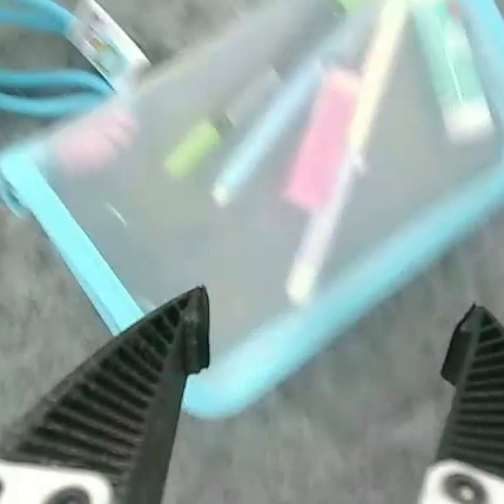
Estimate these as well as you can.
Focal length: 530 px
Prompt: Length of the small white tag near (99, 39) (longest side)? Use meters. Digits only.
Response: 0.037

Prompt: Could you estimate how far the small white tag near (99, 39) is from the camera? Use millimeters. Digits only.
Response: 220

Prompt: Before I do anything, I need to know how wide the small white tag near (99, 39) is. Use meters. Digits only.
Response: 0.019

